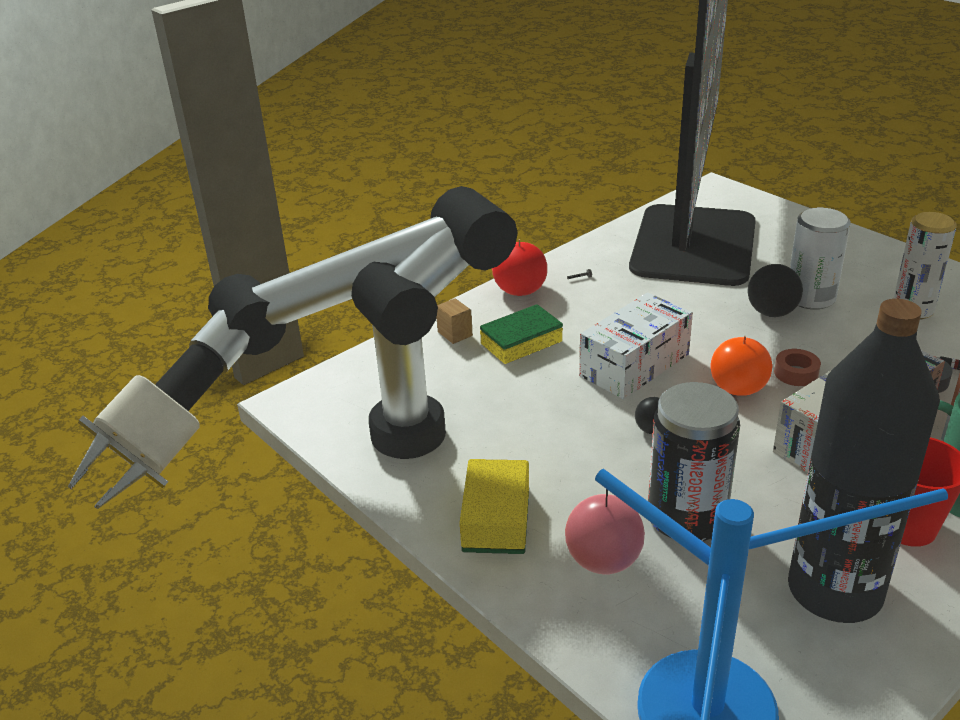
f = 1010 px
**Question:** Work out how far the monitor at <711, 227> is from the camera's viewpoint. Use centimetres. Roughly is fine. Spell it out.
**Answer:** one hundred fifty-three centimetres

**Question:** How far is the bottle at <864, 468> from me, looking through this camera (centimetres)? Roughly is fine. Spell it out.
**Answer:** eighty-two centimetres

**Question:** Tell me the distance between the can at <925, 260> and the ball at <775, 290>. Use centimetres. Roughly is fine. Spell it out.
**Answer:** nineteen centimetres

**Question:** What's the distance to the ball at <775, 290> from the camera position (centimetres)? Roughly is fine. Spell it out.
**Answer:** one hundred twenty-nine centimetres

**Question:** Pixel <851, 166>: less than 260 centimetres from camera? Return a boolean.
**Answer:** false

